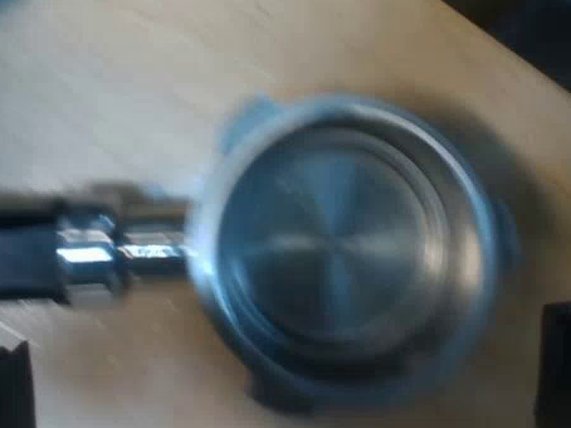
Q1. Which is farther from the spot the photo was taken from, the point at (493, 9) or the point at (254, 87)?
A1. Probably the point at (254, 87).

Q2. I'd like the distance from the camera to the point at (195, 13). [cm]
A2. It's about 18 cm away.

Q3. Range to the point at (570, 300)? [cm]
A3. About 19 cm.

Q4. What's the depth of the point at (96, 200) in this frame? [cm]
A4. I'd estimate 19 cm.

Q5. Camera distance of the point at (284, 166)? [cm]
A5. About 16 cm from the camera.

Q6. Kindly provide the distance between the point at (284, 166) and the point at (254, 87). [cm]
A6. ~3 cm

